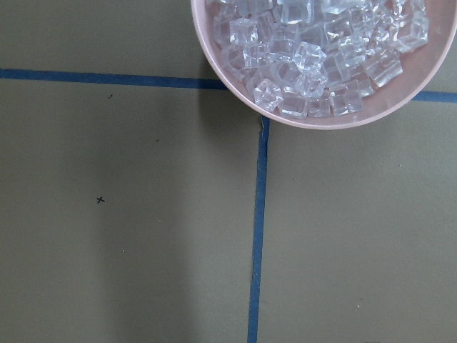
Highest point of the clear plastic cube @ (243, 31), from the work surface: 0.058 meters
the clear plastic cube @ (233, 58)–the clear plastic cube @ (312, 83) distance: 0.072 meters
